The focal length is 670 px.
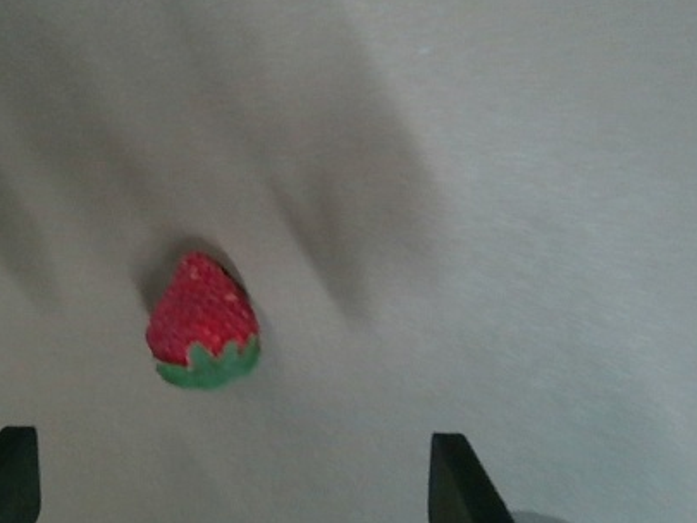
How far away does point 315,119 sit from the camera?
0.18m

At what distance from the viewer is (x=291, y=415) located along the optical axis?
0.712ft

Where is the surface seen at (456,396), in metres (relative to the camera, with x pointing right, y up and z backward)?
(0.033, -0.042, -0.215)

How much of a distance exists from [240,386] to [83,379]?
51 mm

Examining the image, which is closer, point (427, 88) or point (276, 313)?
point (427, 88)

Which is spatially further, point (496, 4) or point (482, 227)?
point (482, 227)

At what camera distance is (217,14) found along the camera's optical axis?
0.564 ft

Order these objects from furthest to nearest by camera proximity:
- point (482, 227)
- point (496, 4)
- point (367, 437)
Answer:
point (367, 437) > point (482, 227) > point (496, 4)

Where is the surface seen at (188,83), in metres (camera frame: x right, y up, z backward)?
(-0.044, 0.049, -0.178)

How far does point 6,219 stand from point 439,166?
5.08 inches

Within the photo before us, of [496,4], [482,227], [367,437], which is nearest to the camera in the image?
[496,4]

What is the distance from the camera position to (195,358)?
187mm

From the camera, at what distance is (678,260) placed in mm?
201

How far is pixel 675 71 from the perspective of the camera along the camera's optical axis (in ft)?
0.59

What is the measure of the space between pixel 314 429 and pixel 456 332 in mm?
56

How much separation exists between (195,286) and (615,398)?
0.435 feet

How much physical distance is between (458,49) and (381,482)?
0.457ft

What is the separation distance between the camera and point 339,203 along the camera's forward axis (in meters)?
0.19

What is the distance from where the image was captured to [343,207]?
0.631 feet

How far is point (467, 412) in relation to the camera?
21.7 cm

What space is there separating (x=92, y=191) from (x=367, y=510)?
0.452 feet

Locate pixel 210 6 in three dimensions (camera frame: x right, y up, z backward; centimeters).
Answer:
(-3.7, 6.8, -17.1)

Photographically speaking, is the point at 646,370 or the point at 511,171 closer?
the point at 511,171
